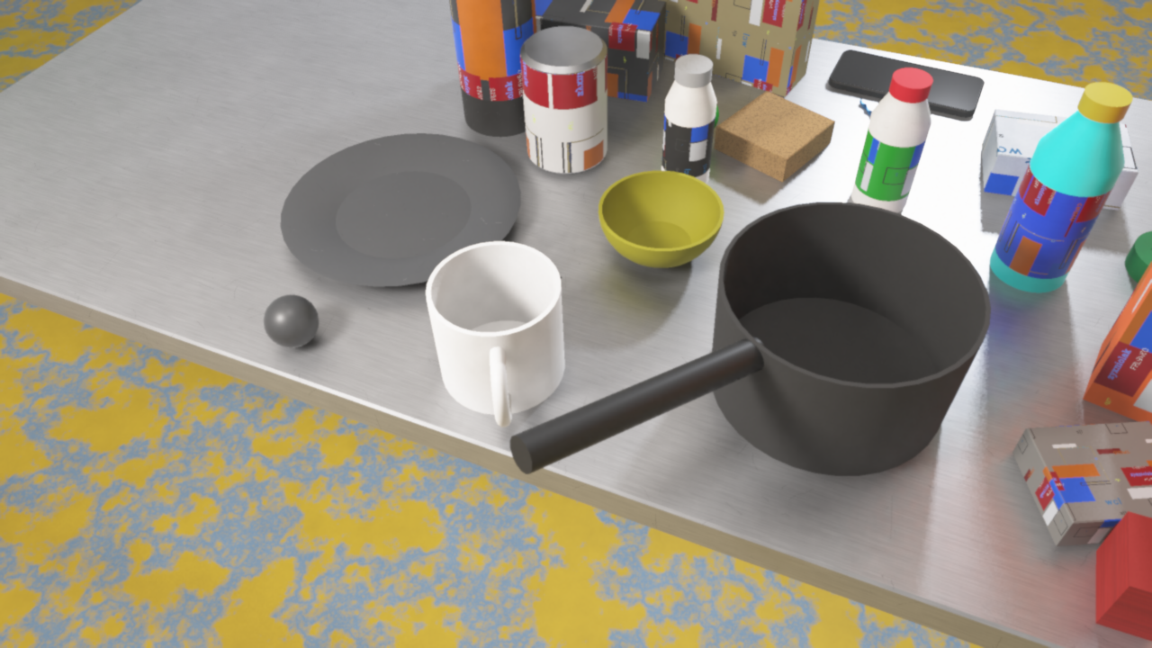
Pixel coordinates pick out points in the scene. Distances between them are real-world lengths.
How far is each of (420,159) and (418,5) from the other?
0.31m

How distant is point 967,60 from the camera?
88.74 inches

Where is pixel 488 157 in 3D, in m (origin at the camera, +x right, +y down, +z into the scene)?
(-0.080, -0.152, 0.817)

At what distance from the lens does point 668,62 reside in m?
0.95

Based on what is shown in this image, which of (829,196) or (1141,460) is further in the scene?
(829,196)

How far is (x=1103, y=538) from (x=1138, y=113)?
0.51 metres

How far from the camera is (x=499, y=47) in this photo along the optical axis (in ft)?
2.60

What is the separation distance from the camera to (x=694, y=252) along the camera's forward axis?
0.70 metres

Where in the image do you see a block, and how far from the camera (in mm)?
(1126, 578), 493 mm

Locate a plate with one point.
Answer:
[398,208]

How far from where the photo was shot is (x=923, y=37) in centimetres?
233.6

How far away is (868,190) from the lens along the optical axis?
76.0cm

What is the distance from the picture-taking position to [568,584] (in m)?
1.31

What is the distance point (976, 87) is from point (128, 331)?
0.81 m

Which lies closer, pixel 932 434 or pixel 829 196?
pixel 932 434

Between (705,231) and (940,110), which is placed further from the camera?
(940,110)

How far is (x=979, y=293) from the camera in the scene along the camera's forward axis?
57.7cm

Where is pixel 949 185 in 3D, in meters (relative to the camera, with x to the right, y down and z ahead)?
(0.330, -0.122, 0.795)

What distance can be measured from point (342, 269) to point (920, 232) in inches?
17.19
